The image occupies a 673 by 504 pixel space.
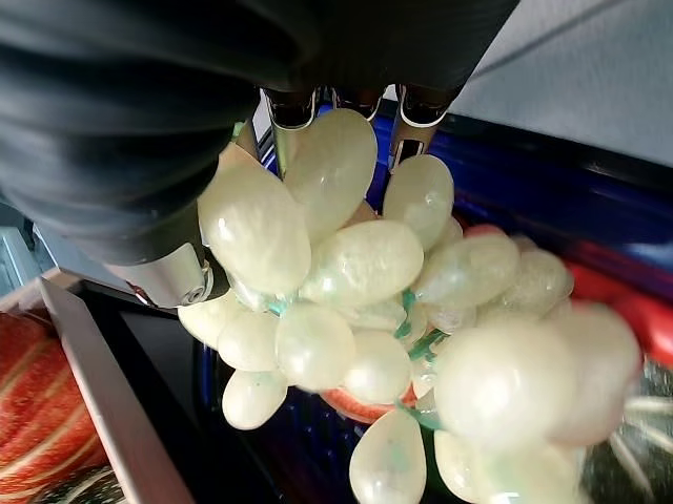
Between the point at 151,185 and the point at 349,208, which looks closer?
the point at 151,185

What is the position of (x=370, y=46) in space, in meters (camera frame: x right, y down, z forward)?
(0.010, -0.043, 0.066)

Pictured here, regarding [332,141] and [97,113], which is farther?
[332,141]

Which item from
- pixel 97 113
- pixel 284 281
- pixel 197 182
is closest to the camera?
pixel 97 113

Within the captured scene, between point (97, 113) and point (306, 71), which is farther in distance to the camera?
point (306, 71)

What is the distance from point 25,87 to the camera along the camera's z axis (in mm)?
38

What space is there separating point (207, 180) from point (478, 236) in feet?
0.270

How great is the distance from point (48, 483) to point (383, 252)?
1.130ft

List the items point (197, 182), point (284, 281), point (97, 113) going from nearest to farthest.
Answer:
point (97, 113)
point (197, 182)
point (284, 281)

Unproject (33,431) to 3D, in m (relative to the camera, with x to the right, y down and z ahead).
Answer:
(-0.225, 0.130, 0.261)

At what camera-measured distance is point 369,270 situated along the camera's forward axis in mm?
83

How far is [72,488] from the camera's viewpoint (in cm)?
26.8

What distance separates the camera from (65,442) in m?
0.270

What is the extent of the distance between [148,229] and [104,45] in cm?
3.1

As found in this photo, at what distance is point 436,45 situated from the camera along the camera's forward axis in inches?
2.69

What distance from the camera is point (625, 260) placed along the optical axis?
161mm

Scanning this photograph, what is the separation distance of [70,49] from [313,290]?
0.214 feet

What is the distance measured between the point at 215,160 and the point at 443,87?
0.204 feet

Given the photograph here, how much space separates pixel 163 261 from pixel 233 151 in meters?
0.032

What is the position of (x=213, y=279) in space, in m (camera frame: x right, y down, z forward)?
(-0.031, 0.004, 0.097)

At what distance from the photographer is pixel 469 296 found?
0.104 metres

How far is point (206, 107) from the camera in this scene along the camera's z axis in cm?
5.0

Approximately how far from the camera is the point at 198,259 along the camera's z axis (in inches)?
3.26
